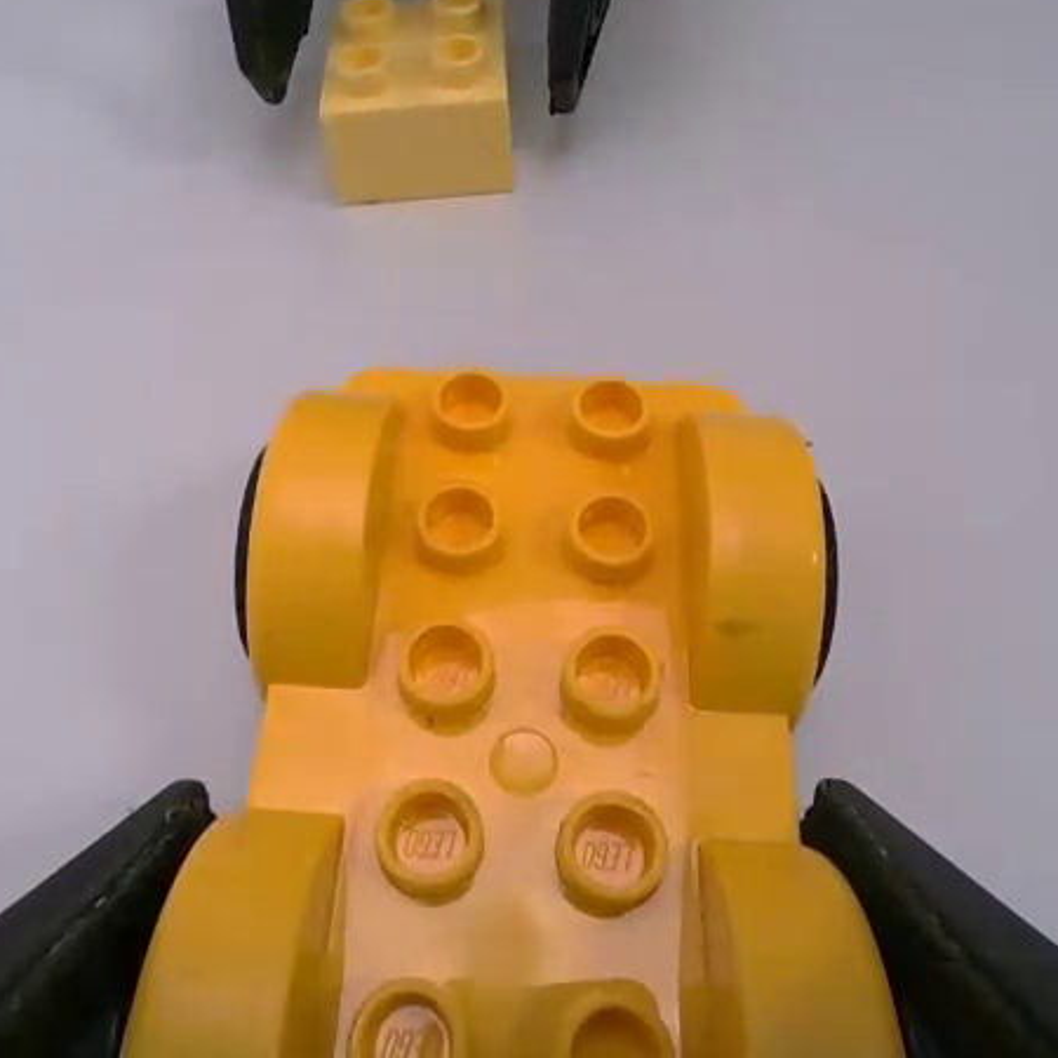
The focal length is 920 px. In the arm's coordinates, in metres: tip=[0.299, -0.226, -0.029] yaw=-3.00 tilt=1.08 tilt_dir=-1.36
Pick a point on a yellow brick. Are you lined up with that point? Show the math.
Yellow brick: pixel (414, 116)
Where the gripper would land if it went straight down: (499, 835)
Offset right in the image ≈ -0.012 m
Offset up in the image ≈ 0.118 m
Image right, in the arm's axes = (cos(yaw), sin(yaw)) = (cos(-3.00), sin(-3.00)) = (-0.990, -0.141)
Image up, in the arm's axes = (-sin(yaw), cos(yaw)) = (0.141, -0.990)
Move = offset right × image right + offset up × image up = -0.012 × (-0.990, -0.141) + 0.118 × (0.141, -0.990) = (0.029, -0.115) m
Target = tip + move = (0.299, -0.226) + (0.029, -0.115) = (0.328, -0.341) m
Distance to move = √(0.029² + (-0.115)²) = 0.119 m
Lined up (within 0.02 m)? 0.119 ≥ 0.02, so no
